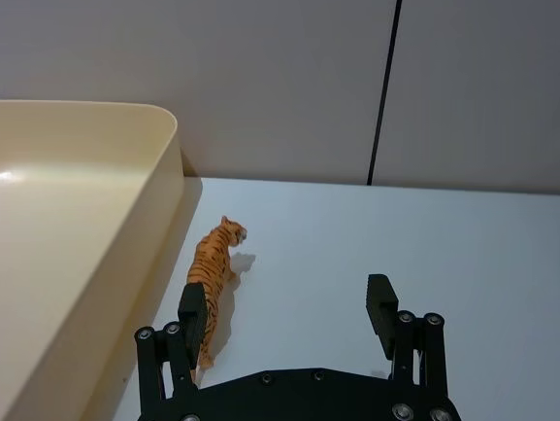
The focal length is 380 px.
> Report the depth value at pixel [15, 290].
31 cm
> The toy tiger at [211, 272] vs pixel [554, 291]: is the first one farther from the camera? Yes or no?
no
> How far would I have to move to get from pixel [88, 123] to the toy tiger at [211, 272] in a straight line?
23 cm
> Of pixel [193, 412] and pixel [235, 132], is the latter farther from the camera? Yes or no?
yes
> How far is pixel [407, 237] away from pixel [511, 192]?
13 cm
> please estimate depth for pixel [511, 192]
38 cm
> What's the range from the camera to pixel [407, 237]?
34 cm
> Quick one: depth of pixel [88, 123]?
37 cm
